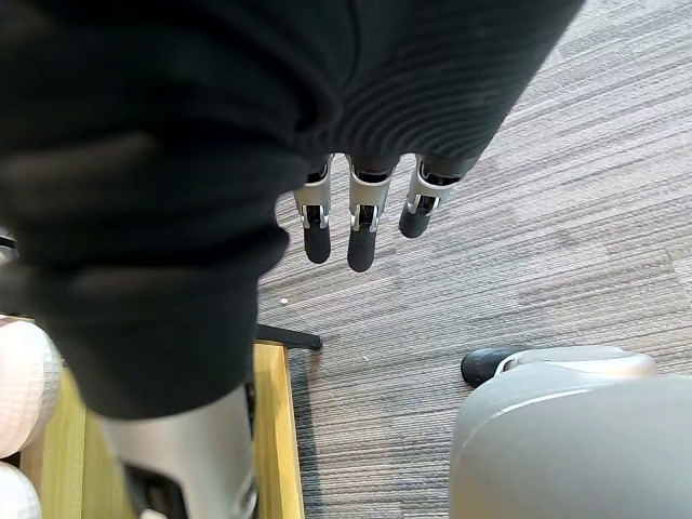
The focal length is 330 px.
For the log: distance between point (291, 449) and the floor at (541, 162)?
About 61.5 centimetres.
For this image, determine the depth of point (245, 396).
About 6.4 centimetres.
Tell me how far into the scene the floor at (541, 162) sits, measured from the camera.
About 54.4 centimetres.
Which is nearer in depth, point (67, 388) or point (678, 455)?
Point (678, 455).
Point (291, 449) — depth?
About 51.3 centimetres.
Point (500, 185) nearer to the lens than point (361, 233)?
No.
